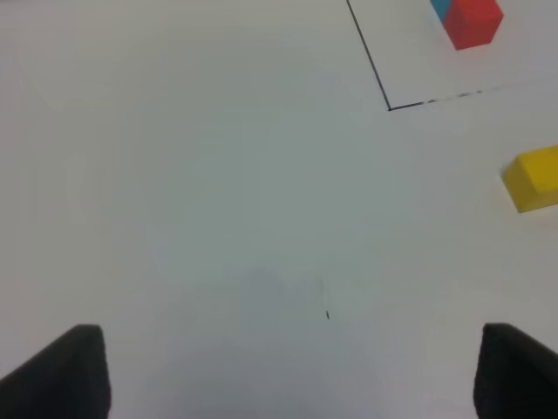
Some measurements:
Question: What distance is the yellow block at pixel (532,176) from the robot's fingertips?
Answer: Around 38.8 cm

